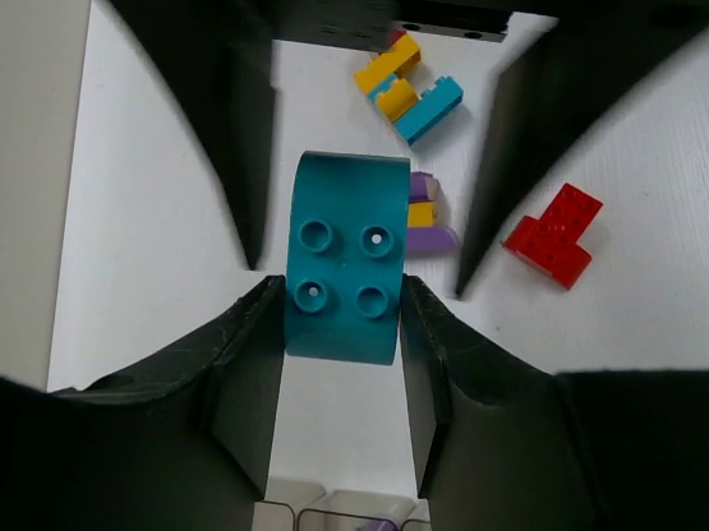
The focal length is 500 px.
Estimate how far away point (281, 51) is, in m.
0.529
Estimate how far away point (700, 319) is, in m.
0.361
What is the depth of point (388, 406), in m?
0.419
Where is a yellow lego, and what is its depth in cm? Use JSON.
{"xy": [400, 59], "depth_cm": 44.1}
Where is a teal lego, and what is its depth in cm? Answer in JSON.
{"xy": [349, 204], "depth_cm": 14.0}
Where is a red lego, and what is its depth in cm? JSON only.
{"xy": [544, 243], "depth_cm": 37.3}
